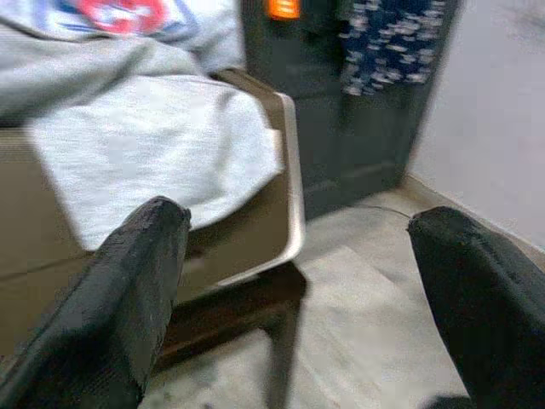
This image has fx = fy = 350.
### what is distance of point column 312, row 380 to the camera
82.4 centimetres.

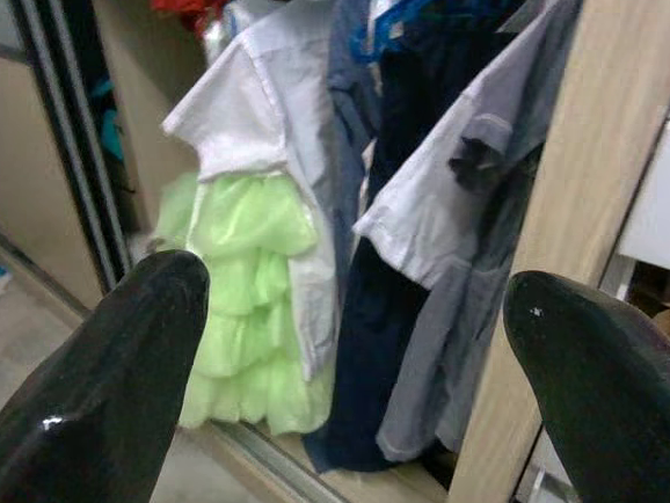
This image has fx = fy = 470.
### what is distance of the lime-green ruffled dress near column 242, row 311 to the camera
62.4 centimetres.

